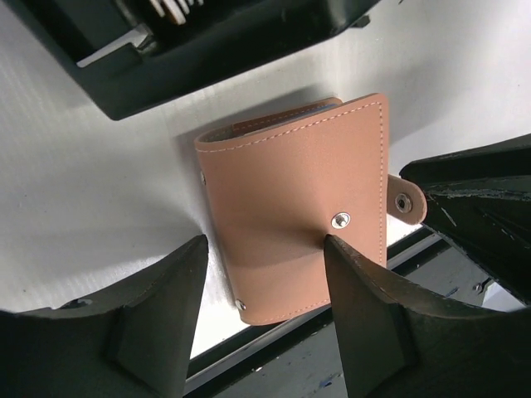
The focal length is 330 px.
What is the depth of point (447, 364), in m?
0.05
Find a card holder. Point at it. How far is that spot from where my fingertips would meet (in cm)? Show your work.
Where the fingertips would meet: pixel (264, 241), depth ≈ 14.9 cm
Card holder: pixel (299, 225), depth ≈ 14.2 cm
Forward = object depth − fingertip depth = 14.2 − 14.9 = -0.7 cm
Right of the fingertips ≈ 1.5 cm
Down from the fingertips ≈ -0.8 cm
Distance = √(forward² + right² + down²) = √((-0.7)² + 1.5² + (-0.8)²) = 1.8 cm
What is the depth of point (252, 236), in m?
0.14
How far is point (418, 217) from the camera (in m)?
0.14
